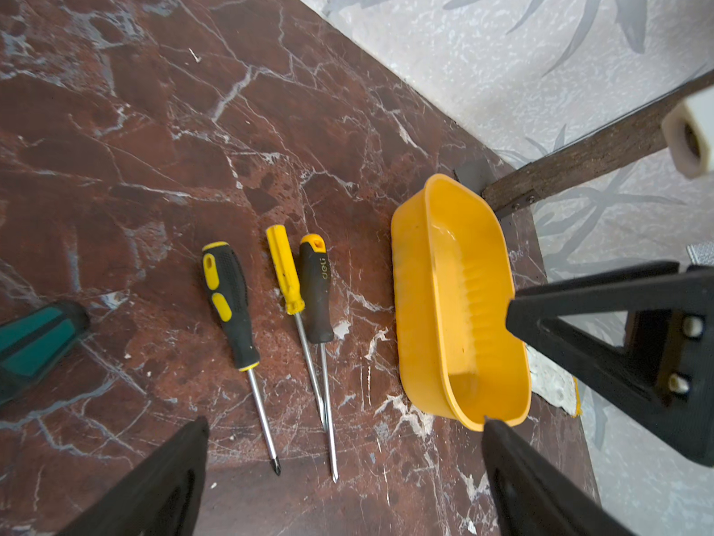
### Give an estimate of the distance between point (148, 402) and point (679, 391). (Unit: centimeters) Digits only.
25.4

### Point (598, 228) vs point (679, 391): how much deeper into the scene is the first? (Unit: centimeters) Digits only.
55.4

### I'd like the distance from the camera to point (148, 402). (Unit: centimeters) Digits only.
17.3

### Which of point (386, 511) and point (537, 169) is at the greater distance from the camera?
point (537, 169)

